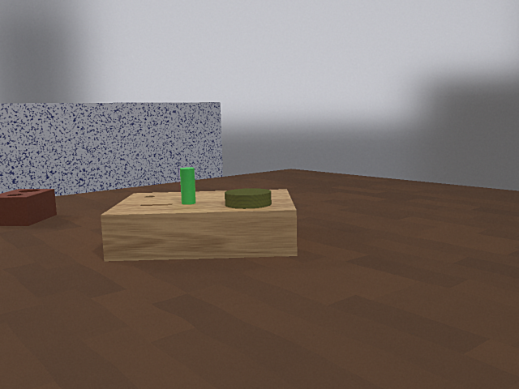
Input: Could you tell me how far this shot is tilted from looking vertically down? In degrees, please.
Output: 81
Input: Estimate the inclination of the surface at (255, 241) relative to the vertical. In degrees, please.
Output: 0
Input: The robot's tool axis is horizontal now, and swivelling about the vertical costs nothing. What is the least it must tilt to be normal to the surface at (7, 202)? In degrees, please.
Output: 0
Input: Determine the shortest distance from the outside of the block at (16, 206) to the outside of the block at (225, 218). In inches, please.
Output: 6.0
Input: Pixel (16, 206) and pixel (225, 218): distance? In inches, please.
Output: 13.1
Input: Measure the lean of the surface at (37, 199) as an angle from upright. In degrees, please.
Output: 0
